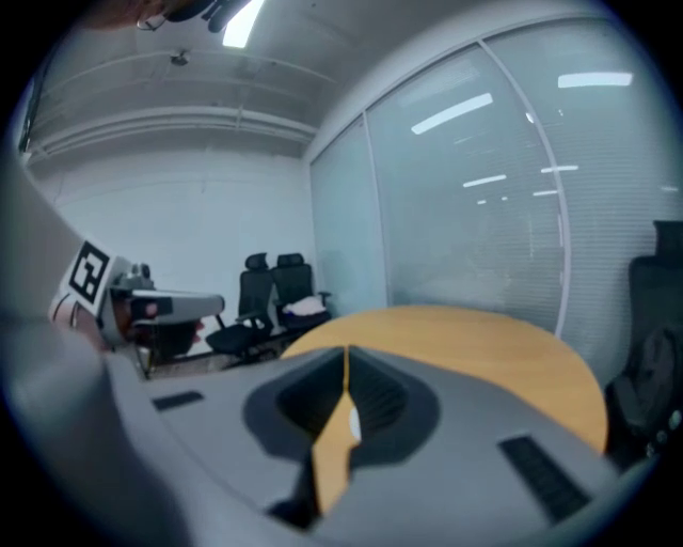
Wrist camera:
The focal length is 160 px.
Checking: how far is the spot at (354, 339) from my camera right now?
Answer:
2.0 feet
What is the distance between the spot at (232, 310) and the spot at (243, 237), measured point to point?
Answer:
2.9 feet
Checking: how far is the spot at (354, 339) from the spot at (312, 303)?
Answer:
4.3 feet
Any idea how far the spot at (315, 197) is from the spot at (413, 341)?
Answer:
6.5 feet
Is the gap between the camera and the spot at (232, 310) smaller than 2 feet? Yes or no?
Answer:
No
